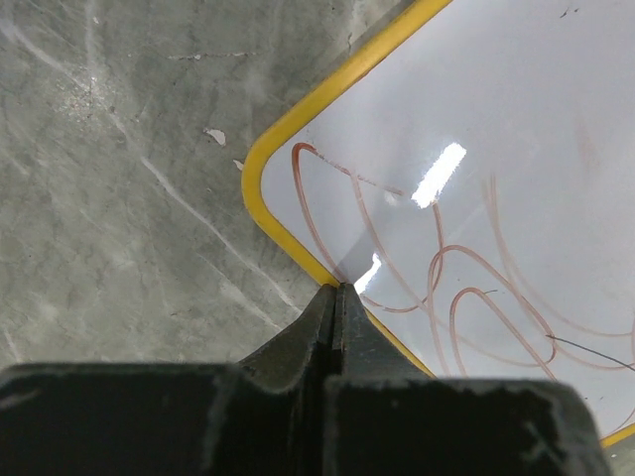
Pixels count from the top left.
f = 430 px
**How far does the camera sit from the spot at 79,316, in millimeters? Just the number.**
163

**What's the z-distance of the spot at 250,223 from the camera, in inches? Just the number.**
5.7

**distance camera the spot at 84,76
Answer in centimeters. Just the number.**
12.5

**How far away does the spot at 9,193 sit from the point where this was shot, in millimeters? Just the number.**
141

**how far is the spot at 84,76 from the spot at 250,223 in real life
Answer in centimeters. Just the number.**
6.2

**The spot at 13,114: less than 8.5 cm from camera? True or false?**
false

